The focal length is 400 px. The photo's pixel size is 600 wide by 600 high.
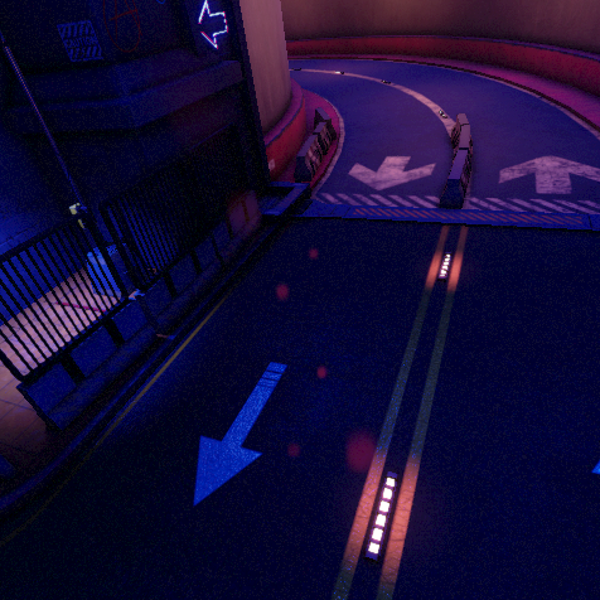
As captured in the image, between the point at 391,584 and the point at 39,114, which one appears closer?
the point at 391,584

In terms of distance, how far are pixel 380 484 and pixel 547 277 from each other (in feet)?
20.2

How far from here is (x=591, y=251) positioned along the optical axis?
30.5 ft

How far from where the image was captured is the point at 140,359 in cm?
798

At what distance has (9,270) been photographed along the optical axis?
9.80 m

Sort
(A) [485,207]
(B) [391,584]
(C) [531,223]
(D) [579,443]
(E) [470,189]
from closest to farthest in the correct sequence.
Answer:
(B) [391,584], (D) [579,443], (C) [531,223], (A) [485,207], (E) [470,189]

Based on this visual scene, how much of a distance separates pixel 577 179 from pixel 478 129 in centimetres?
635

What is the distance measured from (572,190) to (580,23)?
48.0 feet

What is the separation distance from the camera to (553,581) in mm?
4182

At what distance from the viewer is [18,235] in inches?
392

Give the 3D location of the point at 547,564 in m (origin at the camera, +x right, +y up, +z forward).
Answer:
(2.85, -3.05, 4.33)

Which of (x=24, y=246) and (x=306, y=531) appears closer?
(x=306, y=531)

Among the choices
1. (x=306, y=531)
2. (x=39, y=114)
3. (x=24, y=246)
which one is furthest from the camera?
(x=39, y=114)

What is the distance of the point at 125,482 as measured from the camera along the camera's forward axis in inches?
234

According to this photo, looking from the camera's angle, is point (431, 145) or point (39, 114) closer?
point (39, 114)

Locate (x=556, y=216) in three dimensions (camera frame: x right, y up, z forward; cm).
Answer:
(669, 213, 1067)

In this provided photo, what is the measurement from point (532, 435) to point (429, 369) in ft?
6.15

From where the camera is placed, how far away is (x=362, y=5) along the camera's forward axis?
38.7m

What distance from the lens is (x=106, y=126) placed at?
8.52 m

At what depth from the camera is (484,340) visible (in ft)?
24.3

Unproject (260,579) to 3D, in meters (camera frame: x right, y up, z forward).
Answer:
(-0.48, -3.40, 4.60)

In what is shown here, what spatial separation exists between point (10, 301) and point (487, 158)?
15.4 meters

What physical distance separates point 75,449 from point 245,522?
320 cm
